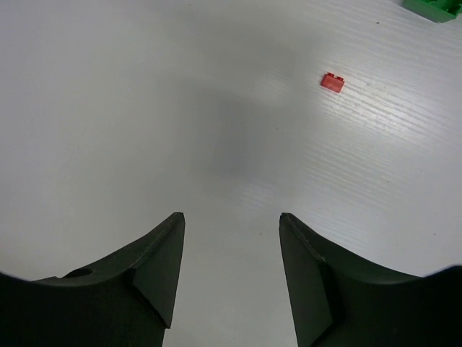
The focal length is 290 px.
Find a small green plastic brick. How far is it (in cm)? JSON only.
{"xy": [446, 12], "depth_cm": 18.6}
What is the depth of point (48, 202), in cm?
33.5
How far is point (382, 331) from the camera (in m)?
0.054
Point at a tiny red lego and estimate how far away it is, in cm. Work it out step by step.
Pixel: (333, 82)
Edge pixels: (323, 78), (342, 86)
Span in pixels = √((342 - 323)² + (86 - 78)²) = 21 px
Physical span ≈ 1.6 cm
Depth = focal length × physical span / span in pixels = 290 × 1.6 / 21 = 22.1 cm
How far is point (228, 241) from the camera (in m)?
0.301
